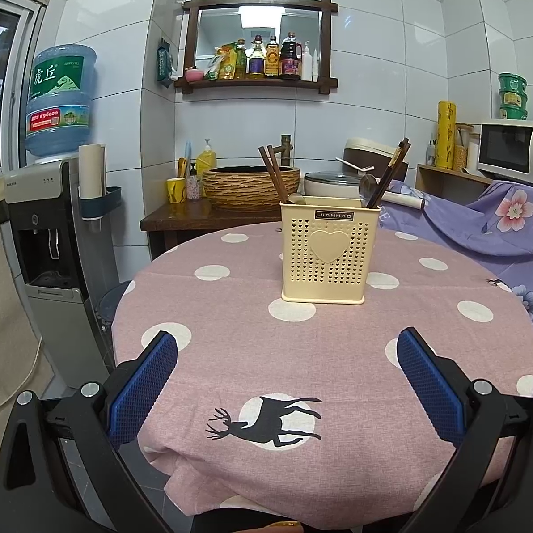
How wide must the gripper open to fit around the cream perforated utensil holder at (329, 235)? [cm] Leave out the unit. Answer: 13.2
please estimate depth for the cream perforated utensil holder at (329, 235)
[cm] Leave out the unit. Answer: 38.8
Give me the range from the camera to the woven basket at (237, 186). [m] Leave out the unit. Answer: 0.909
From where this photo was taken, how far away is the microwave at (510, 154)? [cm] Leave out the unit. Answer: 79.1
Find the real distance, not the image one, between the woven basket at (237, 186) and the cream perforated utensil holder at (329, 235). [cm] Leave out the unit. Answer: 60.4
